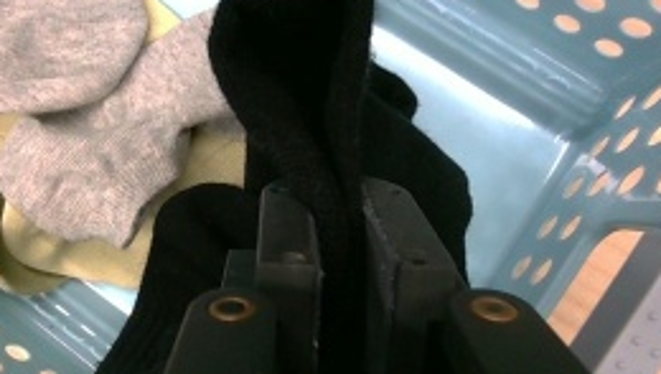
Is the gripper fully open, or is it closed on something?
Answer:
The gripper is closed on a piece of black fabric.
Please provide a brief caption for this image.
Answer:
Gripper holding black fabric over a blue basket
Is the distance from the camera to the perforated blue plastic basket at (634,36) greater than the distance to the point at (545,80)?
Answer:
No.
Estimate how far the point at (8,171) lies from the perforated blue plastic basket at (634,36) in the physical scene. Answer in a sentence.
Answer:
The segment joining the perforated blue plastic basket at (634,36) and the point at (8,171) has a length of 19.6 cm.
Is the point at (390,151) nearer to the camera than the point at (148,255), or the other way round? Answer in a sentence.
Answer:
For the point at (148,255) versus the point at (390,151), closer to the camera is the point at (390,151).
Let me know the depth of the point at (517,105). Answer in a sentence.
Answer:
The z-distance from the camera to the point at (517,105) is 20.3 cm.
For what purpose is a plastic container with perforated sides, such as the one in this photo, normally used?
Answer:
It is normally used for holding or carrying household items such as laundry.
